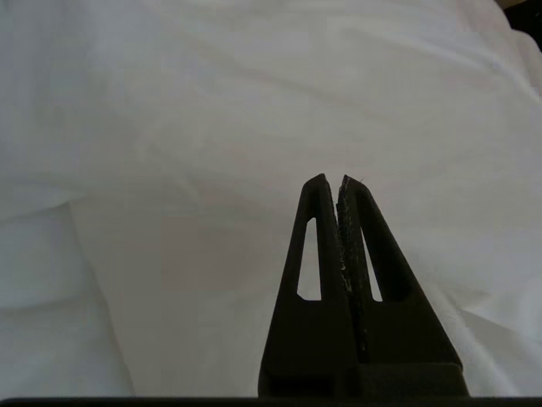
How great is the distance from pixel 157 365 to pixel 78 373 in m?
0.052

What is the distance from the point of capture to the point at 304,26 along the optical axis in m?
0.253

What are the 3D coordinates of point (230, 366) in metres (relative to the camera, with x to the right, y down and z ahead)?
(-0.023, 0.095, 0.218)

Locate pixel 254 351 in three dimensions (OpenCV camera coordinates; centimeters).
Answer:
(-0.9, 8.7, 22.0)

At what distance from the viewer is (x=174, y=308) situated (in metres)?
0.217

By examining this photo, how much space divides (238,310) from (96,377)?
0.097 metres

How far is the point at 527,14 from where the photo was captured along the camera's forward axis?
153.2 centimetres

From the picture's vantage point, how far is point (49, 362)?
0.228 m

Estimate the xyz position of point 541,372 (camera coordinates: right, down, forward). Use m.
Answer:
(0.158, 0.099, 0.200)

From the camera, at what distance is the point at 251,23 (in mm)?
246

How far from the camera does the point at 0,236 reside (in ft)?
0.792

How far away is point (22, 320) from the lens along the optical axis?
0.757 feet

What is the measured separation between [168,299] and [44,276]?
0.285 ft

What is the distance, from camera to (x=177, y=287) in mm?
216

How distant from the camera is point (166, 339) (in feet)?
0.716
